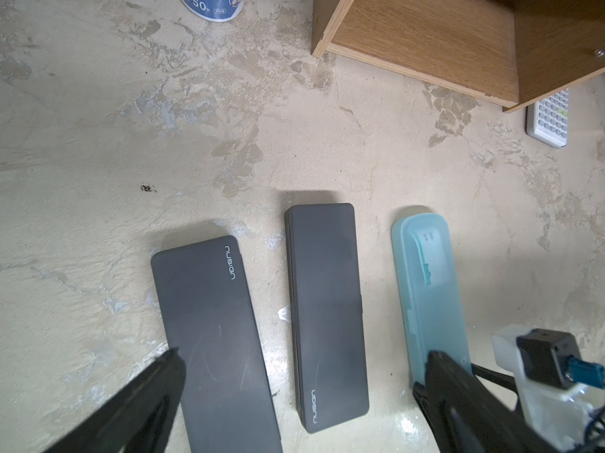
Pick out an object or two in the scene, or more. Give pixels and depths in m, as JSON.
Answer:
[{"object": "black cases", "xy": [210, 336], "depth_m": 0.210}]

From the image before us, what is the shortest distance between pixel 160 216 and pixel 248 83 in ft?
0.488

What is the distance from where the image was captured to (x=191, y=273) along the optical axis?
0.209 m

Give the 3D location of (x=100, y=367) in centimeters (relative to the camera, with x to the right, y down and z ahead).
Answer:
(-16.1, 10.6, 20.9)

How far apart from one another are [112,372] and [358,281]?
8.72 inches

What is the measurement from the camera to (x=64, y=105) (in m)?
0.209

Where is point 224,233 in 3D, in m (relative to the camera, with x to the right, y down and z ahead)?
(-0.074, 0.006, 0.244)

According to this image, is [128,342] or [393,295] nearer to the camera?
[128,342]

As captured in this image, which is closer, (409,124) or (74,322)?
(74,322)

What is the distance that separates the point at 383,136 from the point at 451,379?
0.890ft

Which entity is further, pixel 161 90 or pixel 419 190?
pixel 419 190

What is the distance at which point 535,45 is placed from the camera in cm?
33.7

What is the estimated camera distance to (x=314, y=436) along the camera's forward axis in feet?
0.855

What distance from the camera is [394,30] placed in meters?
0.291

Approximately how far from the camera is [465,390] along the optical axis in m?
0.079

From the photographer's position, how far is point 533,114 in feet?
1.242

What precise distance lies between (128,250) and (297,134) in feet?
0.618

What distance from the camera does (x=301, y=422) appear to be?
0.843 ft
